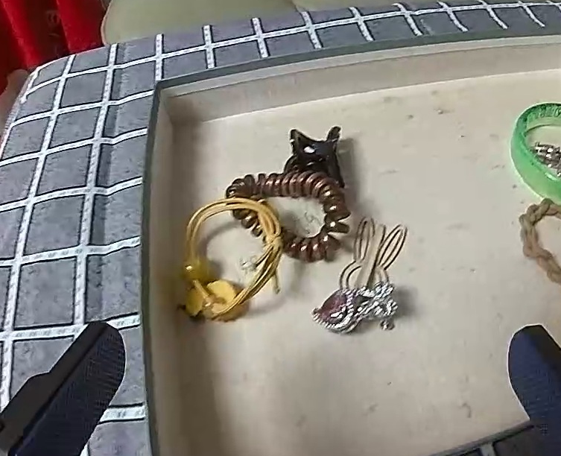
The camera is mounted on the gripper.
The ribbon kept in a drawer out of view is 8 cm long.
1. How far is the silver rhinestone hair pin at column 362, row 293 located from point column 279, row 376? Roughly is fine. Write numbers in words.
five centimetres
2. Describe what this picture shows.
A shallow tray holding a few hair accessories and bands sits on a checked cloth, with dark gripper fingers at the edges of the view.
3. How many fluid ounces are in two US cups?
Two US cups are 16 US fluid ounces.
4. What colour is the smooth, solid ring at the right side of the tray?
It is bright green.
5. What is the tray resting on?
A grey and white checked cloth
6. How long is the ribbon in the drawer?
8 cm
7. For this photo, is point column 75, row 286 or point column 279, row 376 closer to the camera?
point column 279, row 376
